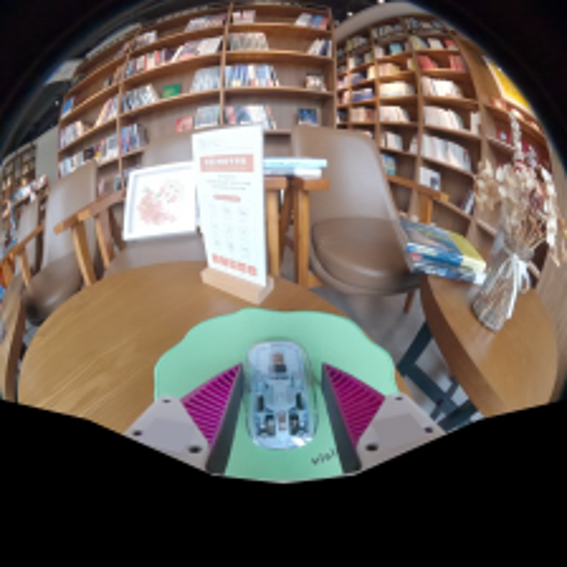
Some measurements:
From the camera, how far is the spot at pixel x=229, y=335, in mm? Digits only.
246
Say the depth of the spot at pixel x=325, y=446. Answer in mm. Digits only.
146
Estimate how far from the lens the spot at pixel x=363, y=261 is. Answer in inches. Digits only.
23.3
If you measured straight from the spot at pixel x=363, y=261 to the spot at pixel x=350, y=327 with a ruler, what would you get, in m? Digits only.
0.377
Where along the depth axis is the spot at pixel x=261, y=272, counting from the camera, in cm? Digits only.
28.2
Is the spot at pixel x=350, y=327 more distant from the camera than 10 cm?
Yes
